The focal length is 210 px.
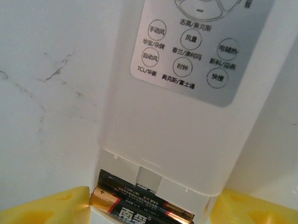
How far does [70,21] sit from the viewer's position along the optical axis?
0.317 feet

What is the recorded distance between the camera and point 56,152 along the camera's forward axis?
0.120m

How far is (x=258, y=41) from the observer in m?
0.058

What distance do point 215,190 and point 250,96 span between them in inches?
1.36

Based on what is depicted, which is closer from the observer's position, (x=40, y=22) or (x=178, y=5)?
(x=178, y=5)

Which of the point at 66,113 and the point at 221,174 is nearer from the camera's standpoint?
the point at 221,174

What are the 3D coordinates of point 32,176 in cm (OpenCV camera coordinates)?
(-7.4, 4.1, 13.2)

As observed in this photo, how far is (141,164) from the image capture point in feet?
0.262

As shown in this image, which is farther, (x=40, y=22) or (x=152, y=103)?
(x=40, y=22)

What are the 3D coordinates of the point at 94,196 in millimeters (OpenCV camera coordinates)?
(-24, 37, 91)

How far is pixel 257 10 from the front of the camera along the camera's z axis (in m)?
0.057

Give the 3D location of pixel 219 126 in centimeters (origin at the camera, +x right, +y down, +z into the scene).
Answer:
(2.2, 0.4, 6.7)

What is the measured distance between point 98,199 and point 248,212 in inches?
2.35

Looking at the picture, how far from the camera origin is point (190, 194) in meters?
0.076

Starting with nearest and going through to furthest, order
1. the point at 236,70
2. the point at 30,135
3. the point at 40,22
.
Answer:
the point at 236,70 → the point at 40,22 → the point at 30,135

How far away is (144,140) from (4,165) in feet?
0.386

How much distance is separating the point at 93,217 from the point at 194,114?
95 millimetres

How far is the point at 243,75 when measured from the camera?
0.061m

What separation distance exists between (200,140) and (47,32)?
88 millimetres

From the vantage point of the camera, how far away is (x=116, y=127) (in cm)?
8.0

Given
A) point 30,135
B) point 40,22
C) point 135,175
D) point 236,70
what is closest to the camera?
point 236,70

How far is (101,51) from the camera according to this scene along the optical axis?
0.311 ft
